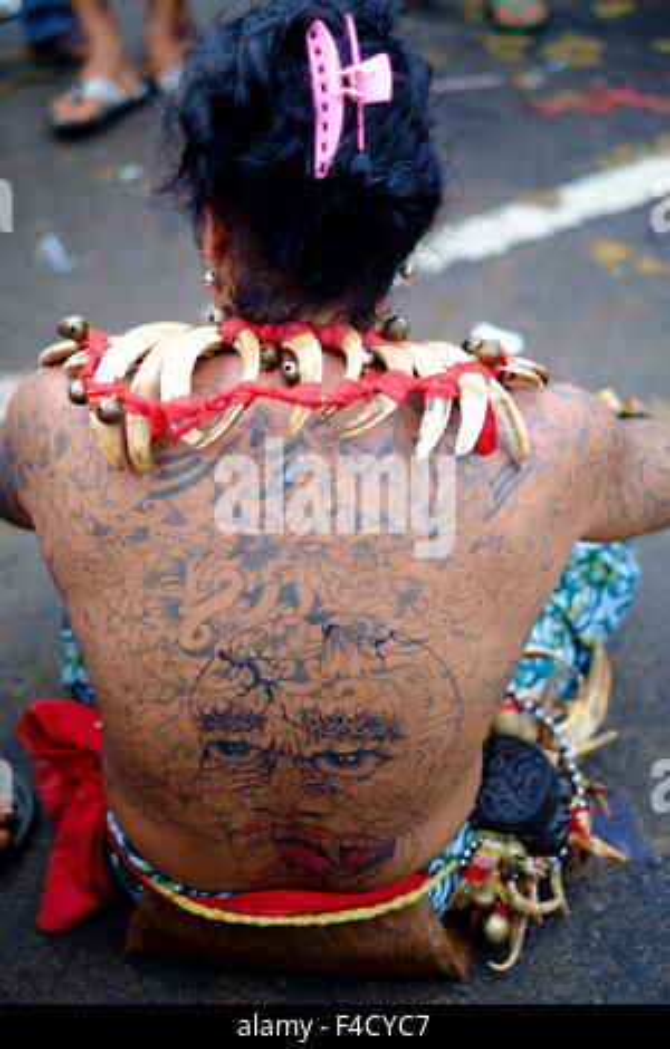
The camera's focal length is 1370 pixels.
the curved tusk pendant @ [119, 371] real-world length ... 3 inches
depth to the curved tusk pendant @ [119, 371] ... 32 inches
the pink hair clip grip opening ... 2 inches
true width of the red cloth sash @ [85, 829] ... 6 inches
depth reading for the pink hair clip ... 30 inches
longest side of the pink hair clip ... 4 inches
